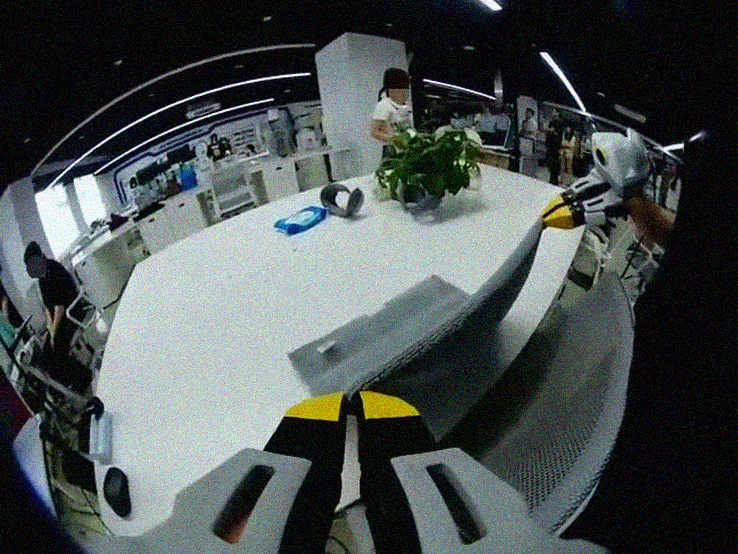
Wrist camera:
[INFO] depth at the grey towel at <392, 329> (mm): 412
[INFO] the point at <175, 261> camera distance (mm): 744
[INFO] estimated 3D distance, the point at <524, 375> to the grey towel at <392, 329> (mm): 240
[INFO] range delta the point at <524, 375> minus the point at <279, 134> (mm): -2634
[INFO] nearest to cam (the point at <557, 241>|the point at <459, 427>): point at <459, 427>
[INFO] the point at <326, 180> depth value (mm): 4062
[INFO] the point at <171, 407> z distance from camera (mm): 288
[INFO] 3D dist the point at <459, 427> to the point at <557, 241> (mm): 700
